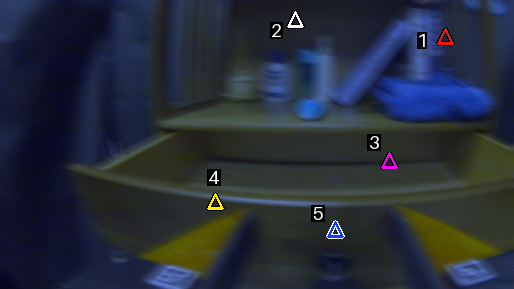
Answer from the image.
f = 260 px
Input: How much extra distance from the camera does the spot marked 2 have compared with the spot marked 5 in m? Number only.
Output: 0.46
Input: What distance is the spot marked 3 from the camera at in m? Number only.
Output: 0.44
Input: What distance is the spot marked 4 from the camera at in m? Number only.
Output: 0.17
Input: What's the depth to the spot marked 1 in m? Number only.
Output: 0.39
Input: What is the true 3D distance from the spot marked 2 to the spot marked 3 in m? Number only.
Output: 0.49
